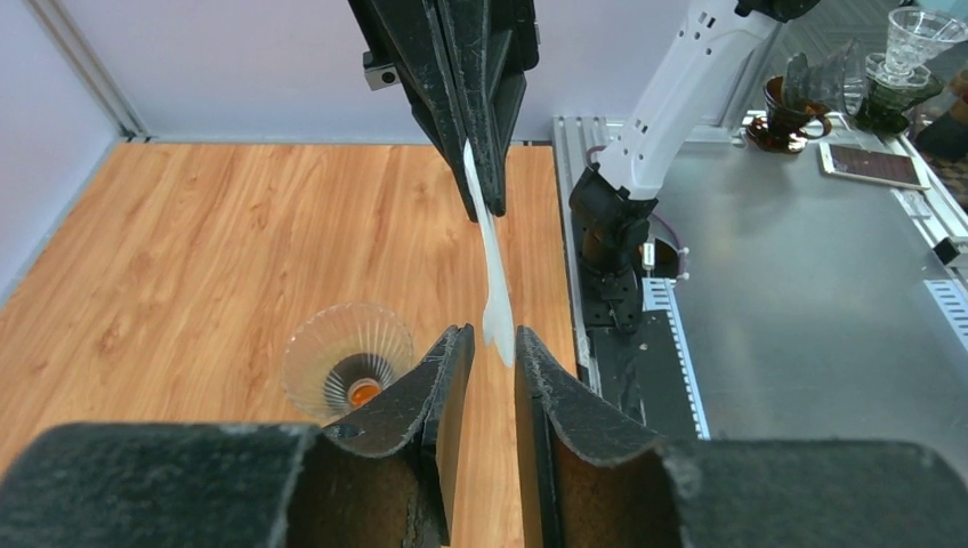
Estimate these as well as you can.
Q1. Euclidean distance, fingertips → the filter at (347, 356)? I need it in mm. Answer in a sentence.
A1. It measures 288mm.

